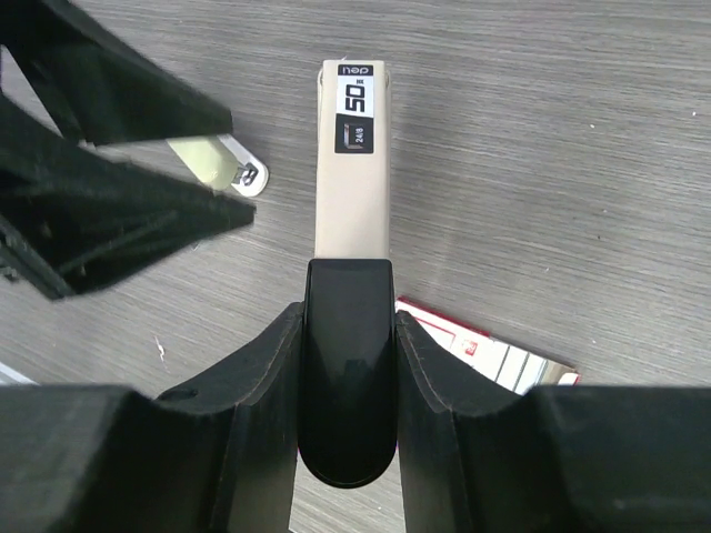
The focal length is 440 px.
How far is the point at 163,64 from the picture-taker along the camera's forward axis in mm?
384

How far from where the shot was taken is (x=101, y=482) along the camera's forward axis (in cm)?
3.7

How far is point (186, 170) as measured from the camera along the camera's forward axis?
0.381m

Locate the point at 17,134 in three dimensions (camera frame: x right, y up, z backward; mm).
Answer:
(-90, 35, -114)

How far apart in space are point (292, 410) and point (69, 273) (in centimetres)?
10.4

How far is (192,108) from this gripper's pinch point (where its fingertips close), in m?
0.133

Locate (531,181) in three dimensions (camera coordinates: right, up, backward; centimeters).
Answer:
(11.3, 5.5, -28.1)

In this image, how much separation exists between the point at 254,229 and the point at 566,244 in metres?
0.233

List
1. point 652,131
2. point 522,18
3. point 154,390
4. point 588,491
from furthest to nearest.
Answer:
1. point 154,390
2. point 522,18
3. point 652,131
4. point 588,491

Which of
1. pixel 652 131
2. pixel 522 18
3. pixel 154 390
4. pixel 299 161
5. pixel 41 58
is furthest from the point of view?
pixel 154 390

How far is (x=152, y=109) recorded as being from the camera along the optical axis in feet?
0.657

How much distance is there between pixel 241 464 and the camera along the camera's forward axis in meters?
0.067

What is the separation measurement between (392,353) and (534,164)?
20.6 centimetres

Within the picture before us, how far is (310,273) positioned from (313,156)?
22.3cm

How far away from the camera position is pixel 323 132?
0.147m

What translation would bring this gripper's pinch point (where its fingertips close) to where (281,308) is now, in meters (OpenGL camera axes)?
(-0.059, -0.016, -0.204)

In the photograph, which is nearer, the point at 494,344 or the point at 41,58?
the point at 41,58

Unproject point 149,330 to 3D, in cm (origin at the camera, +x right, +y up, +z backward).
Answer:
(-19.5, -6.0, -40.6)

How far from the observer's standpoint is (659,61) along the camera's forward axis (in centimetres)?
25.3

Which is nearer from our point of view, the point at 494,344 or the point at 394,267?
the point at 494,344

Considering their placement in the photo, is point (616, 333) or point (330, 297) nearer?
point (330, 297)

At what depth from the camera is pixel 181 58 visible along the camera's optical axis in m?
0.376

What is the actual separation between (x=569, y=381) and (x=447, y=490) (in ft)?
0.802

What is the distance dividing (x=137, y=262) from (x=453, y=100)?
22.5 centimetres

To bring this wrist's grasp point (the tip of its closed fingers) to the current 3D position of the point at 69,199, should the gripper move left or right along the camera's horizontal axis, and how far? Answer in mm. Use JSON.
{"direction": "left", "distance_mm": 92}

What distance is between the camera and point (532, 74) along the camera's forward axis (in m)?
0.277

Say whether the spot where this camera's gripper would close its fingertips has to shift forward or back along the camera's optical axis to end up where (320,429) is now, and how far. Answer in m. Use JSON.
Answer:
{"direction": "back", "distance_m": 0.027}
